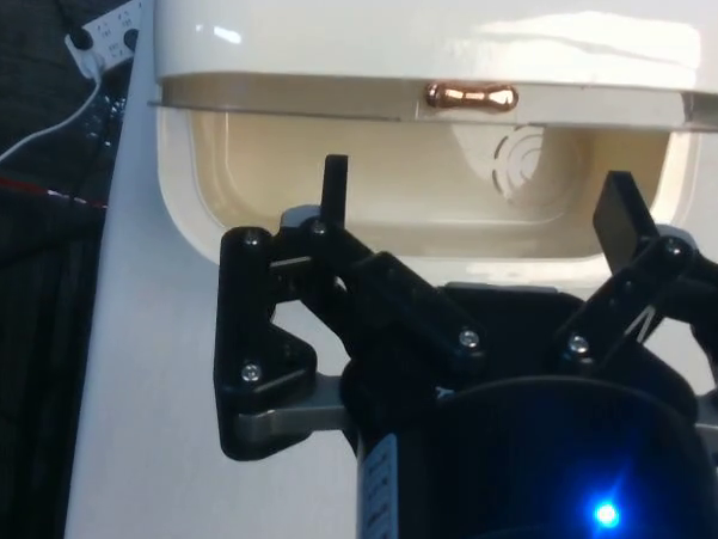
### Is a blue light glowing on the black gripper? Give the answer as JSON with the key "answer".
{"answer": "yes"}

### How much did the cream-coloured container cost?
The photo doesn't show its price, so I can't tell.

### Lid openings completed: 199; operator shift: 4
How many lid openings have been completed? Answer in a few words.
199 lid openings

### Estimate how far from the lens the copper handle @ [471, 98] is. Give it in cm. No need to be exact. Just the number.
35

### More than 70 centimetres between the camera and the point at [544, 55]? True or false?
False.

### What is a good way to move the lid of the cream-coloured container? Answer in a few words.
Grip its knob and move gently

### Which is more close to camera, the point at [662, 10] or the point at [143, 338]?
point at [662, 10]

